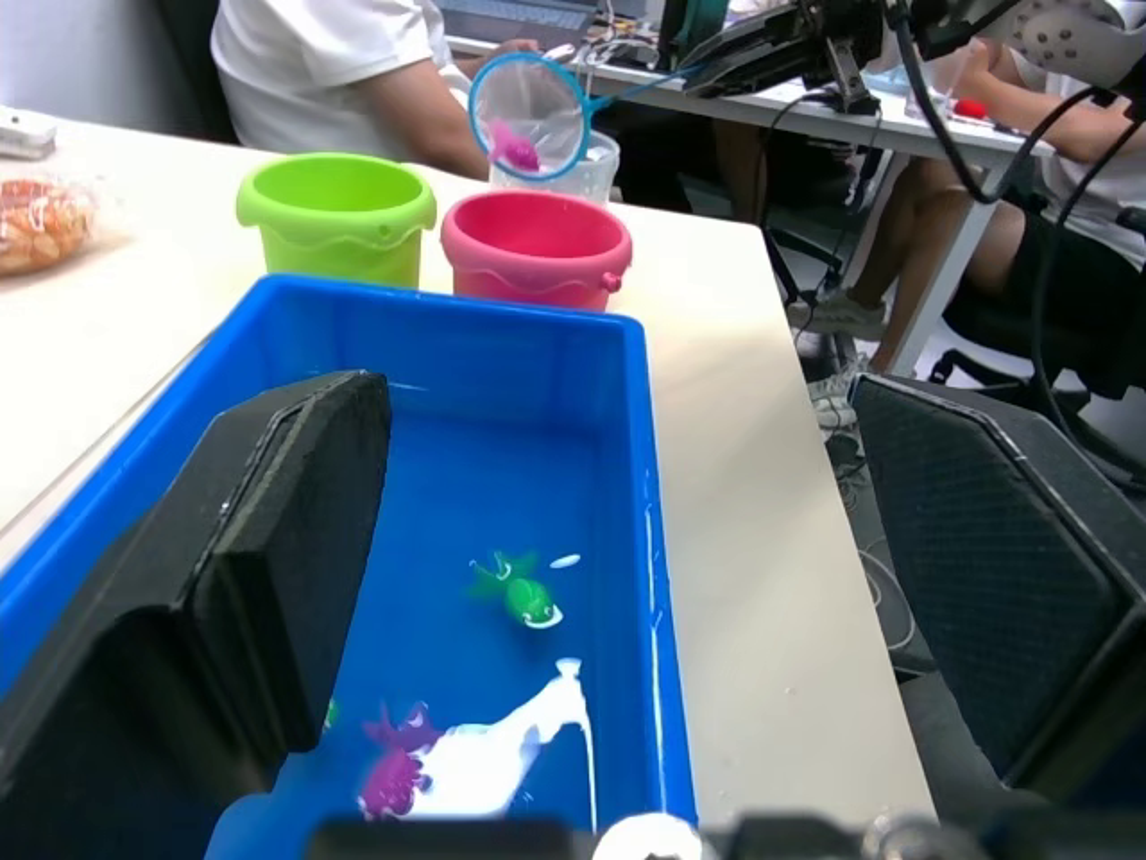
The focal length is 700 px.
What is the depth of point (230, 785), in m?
0.064
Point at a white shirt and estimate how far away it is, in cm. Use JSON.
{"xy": [289, 54], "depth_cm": 83.1}
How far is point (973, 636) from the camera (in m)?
0.072
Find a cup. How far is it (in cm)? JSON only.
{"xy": [360, 237], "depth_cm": 37.5}
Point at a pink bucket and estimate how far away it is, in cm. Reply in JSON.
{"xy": [534, 232], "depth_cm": 44.2}
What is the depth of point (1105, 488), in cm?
6.5
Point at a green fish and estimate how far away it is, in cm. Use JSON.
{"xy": [527, 599], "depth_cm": 25.8}
